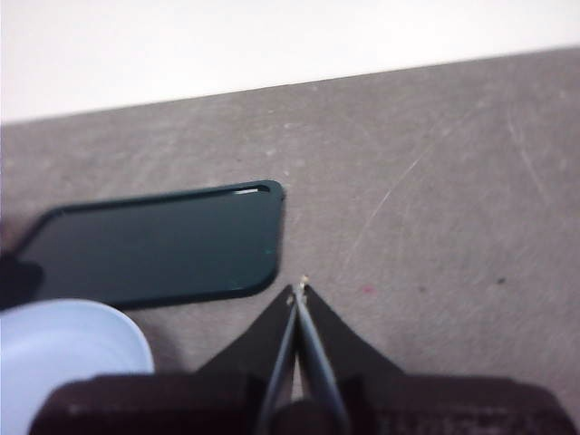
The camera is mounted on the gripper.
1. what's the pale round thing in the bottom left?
a plate or shallow bowl
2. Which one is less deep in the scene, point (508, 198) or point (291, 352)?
Point (291, 352).
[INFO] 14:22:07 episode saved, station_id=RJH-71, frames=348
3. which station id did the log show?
RJH-71
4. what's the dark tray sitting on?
It's on a scuffed brown surface.
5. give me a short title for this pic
Gripper's view of a workspace
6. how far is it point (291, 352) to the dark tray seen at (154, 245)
Roughly 28 centimeters.
